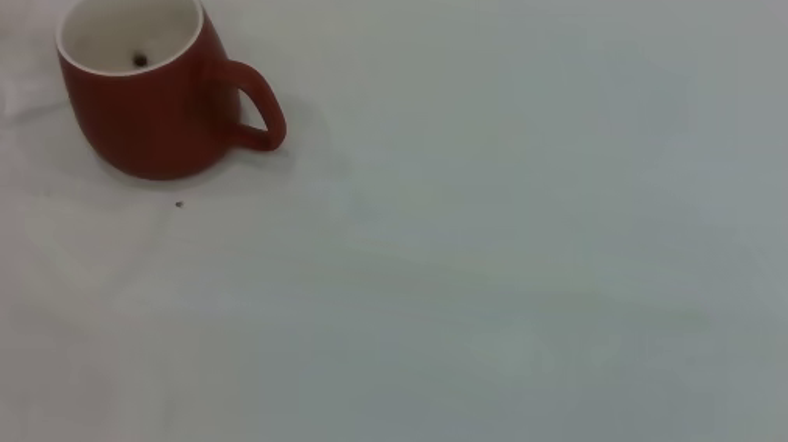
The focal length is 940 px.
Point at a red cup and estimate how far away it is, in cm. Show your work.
Position in the image: (150, 100)
Edges: (72, 103), (226, 57)
Size in the image = √((226 - 72)² + (103 - 57)²) = 161 px
True size ≈ 8.8 cm
Depth = focal length × true size / size in the image = 940 × 8.8 / 161 = 51.4 cm
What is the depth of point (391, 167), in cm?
59.6
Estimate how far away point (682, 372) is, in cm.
52.4
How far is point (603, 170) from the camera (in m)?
0.597
